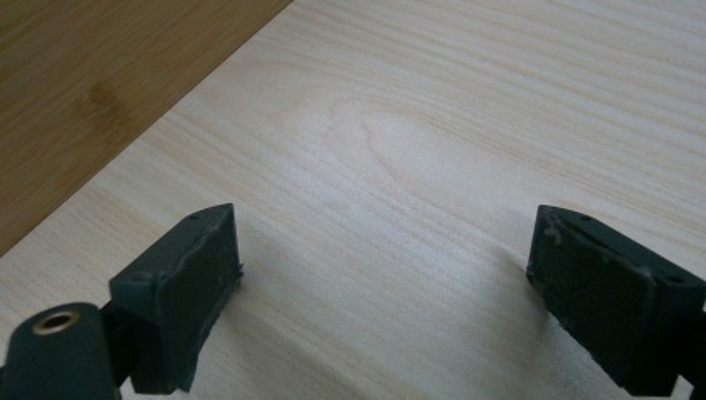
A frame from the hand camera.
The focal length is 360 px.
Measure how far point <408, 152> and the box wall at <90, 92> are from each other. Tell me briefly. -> Just about 0.098 m.
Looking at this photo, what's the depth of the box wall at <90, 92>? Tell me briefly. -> Around 0.104 m.
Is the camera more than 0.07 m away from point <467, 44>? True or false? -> true
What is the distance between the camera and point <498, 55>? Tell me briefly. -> The camera is 0.145 m from point <498, 55>.
